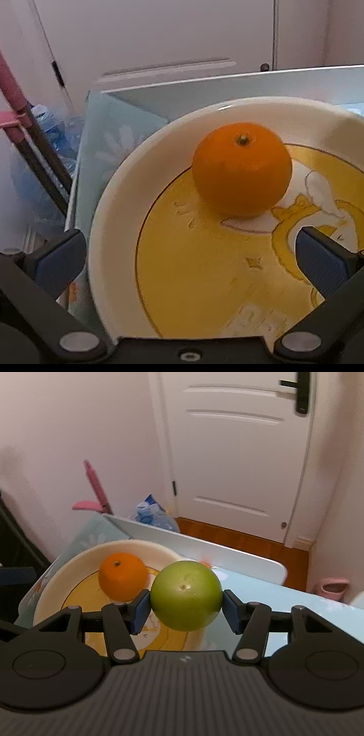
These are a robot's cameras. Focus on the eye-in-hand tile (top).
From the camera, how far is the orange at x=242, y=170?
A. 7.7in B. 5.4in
A. 7.7in
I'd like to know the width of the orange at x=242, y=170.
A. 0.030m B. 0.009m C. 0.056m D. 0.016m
C. 0.056m
